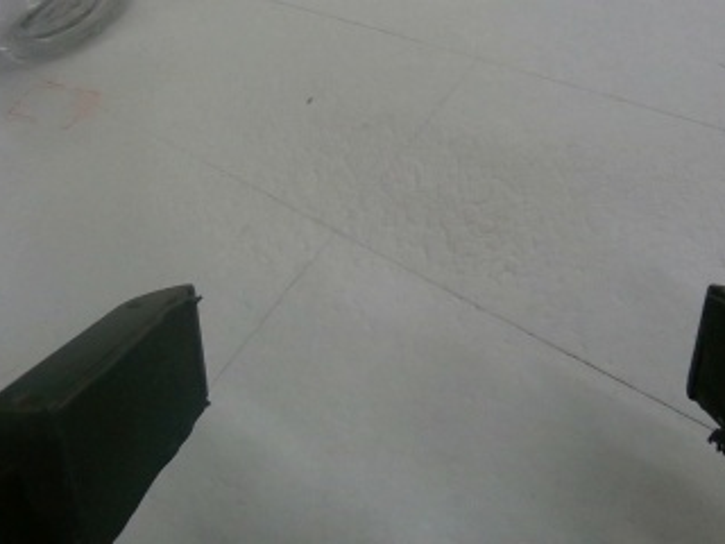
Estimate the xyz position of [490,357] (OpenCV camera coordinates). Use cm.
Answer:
(3.6, 2.4, 13.5)

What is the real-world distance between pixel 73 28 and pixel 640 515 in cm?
33.0

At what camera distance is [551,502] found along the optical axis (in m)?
0.115

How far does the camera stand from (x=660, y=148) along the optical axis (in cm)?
15.3

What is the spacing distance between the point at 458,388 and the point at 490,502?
2.9 centimetres

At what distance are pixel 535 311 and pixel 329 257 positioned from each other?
0.067m

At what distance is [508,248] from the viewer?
0.149 m

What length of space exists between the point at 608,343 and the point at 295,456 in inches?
3.56

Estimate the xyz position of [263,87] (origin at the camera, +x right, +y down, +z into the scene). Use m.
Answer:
(-0.041, -0.078, 0.211)

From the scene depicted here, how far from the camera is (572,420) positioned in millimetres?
122

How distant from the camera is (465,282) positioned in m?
0.147

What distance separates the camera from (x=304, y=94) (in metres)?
0.203

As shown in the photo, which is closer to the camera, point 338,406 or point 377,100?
point 338,406

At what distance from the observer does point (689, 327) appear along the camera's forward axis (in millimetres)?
126

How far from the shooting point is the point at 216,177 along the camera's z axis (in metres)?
0.192

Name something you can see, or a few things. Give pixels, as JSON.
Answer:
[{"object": "jar", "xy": [35, 23]}]

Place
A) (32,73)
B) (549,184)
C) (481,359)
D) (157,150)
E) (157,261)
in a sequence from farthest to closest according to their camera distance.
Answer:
(32,73) → (157,150) → (157,261) → (549,184) → (481,359)

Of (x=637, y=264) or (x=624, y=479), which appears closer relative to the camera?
(x=624, y=479)
